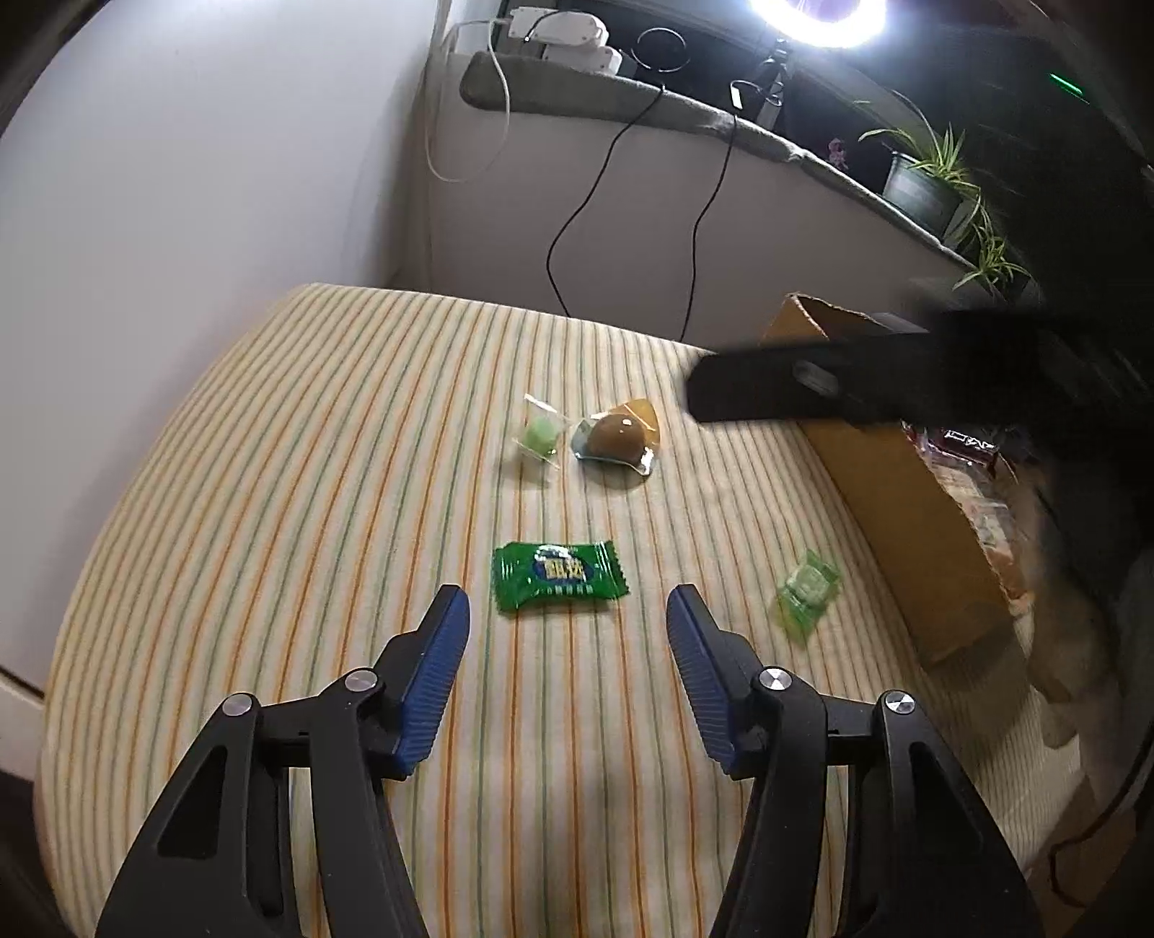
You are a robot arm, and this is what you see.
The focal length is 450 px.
Operator: Is the brown egg-shaped snack at x=614, y=438 too wide relative to a 0.06 m gripper opening? Write 1 for yes and 0 for no.
Robot: 0
Operator: Imagine someone sliding the cardboard box at x=943, y=581 over to the brown egg-shaped snack at x=614, y=438. Right or left, in the image?
Robot: Left.
Operator: Vertical direction only, in the image: which way is the brown egg-shaped snack at x=614, y=438 from the cardboard box at x=943, y=581, up or down?
Robot: Up.
